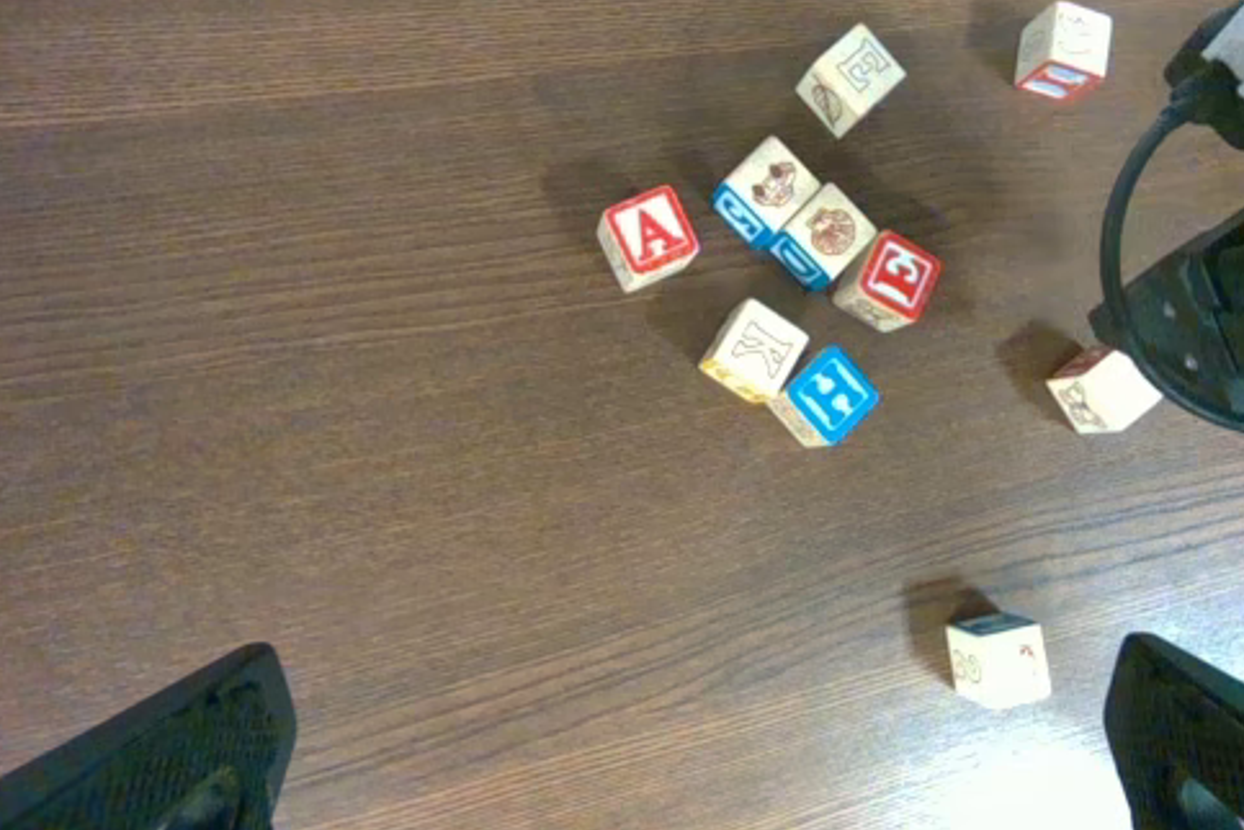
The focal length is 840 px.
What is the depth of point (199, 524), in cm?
31.7
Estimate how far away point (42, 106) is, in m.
0.322
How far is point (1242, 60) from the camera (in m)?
0.257
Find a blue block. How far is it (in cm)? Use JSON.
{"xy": [833, 393], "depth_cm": 34.5}
